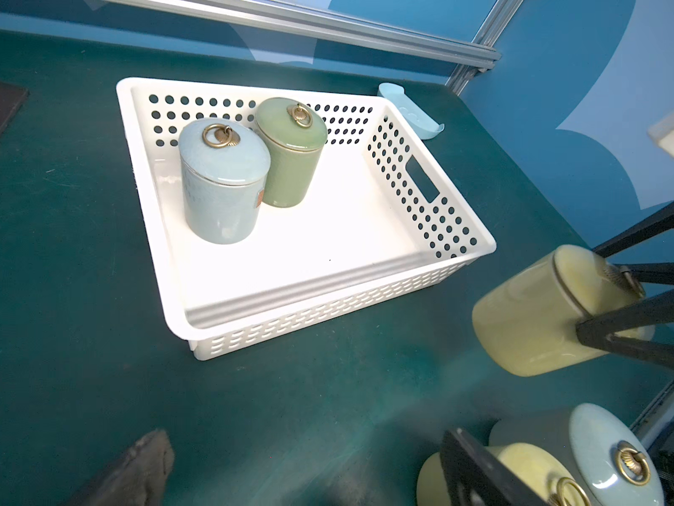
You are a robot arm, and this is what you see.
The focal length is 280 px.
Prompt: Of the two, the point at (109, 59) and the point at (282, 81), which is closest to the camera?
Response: The point at (109, 59)

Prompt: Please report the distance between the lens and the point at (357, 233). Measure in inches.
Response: 14.6 inches

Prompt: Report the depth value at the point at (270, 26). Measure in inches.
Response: 17.6 inches

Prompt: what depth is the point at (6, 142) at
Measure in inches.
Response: 10.1 inches

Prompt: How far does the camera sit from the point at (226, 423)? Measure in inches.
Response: 8.2 inches

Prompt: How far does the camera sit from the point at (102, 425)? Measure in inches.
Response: 6.9 inches

